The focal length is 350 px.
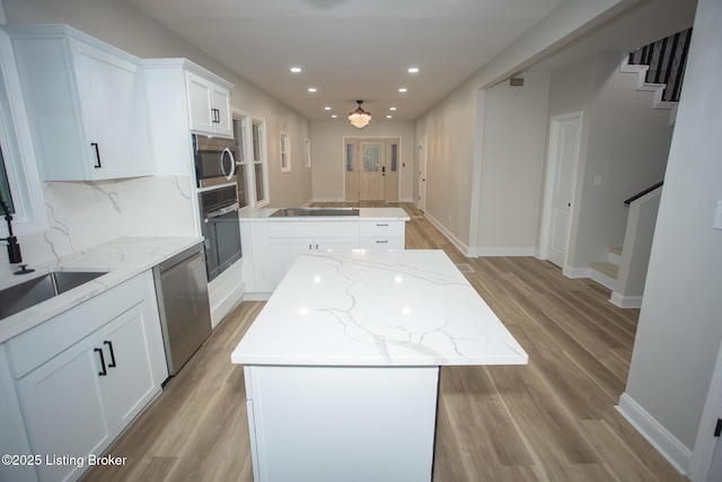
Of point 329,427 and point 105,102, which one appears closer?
point 329,427

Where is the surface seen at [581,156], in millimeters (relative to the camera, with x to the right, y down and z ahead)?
(2649, -1016, 4258)

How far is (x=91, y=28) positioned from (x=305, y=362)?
8.65 ft

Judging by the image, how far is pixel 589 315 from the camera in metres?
3.44

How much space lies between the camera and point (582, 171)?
4.24 metres

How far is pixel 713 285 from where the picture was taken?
1604 mm

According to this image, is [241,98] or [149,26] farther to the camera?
[241,98]

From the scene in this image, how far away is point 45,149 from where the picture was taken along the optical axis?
200 cm

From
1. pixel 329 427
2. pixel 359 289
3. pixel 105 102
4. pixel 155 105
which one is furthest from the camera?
pixel 155 105

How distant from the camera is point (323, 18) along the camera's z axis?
2943 millimetres

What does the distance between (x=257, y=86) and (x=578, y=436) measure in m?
5.80

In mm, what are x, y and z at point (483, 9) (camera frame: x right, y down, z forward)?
(961, -1815, 2783)

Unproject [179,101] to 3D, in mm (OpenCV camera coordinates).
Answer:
(-1310, -1012, 2564)

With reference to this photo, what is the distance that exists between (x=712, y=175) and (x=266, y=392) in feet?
6.98

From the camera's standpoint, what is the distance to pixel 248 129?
511cm

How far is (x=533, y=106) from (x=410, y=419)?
5089 millimetres

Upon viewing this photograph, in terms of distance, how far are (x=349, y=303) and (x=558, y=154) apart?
15.1 ft

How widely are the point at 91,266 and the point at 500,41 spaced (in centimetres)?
392

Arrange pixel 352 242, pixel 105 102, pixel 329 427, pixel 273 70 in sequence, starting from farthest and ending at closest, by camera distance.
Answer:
pixel 273 70 > pixel 352 242 > pixel 105 102 > pixel 329 427

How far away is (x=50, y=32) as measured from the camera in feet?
6.07

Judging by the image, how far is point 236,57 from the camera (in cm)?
402

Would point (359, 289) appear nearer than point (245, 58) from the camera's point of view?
Yes

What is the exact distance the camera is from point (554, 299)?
12.5 ft
